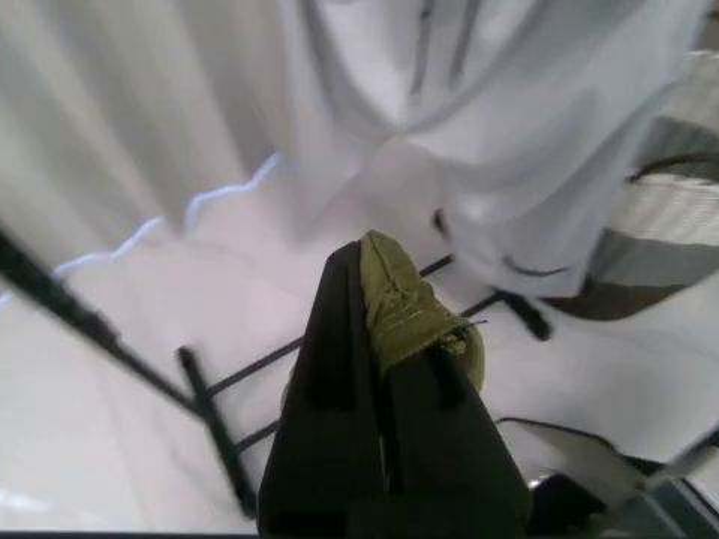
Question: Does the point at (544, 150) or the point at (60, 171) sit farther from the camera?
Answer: point at (60, 171)

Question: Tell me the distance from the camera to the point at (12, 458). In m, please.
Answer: 1.001

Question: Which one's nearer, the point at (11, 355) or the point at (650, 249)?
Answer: point at (650, 249)

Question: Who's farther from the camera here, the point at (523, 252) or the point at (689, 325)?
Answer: point at (689, 325)

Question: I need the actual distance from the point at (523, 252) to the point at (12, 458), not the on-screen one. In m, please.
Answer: 1.136

